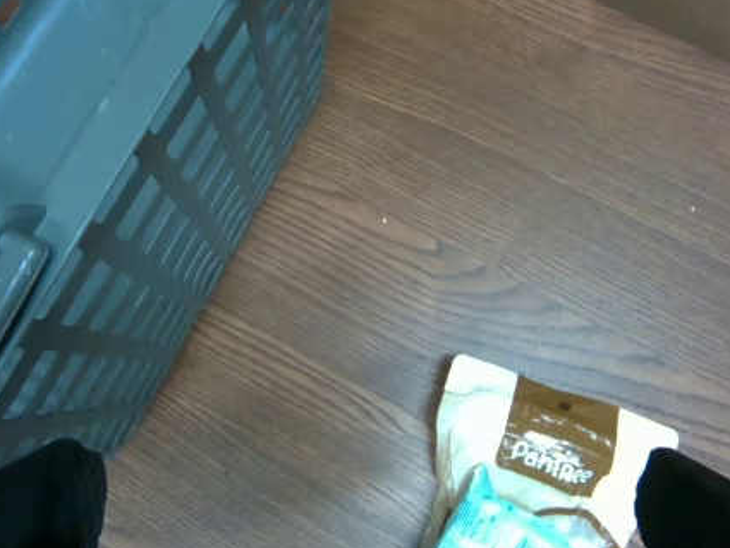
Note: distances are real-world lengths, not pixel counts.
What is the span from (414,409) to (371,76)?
264 mm

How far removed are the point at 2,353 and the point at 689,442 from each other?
0.420 metres

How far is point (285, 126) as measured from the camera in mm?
364

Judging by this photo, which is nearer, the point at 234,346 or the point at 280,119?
the point at 280,119

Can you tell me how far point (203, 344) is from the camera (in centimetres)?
40.5

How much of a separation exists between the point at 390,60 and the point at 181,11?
0.935ft

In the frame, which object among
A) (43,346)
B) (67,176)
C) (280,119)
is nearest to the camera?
(67,176)

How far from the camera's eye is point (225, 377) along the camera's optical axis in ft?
1.315

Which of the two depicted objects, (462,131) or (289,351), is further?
(462,131)

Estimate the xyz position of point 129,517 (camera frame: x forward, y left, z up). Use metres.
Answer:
(0.381, 0.162, -0.168)

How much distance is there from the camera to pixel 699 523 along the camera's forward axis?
78mm

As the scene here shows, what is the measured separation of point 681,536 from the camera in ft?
0.272

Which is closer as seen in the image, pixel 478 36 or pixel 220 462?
pixel 220 462

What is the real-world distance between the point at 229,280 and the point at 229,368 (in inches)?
2.54

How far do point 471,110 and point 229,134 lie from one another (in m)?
0.239

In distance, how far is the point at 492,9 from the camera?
0.467 meters

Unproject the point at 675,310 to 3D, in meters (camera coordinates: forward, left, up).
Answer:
(0.414, -0.232, -0.027)

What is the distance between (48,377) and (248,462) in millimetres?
197

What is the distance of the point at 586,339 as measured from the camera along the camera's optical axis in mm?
409

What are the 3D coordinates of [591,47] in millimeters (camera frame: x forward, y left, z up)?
(460, -188, 188)

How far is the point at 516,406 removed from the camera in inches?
14.45

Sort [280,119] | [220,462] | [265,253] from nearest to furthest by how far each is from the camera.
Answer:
[280,119] → [220,462] → [265,253]

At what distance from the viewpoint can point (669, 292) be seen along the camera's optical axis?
0.417 metres
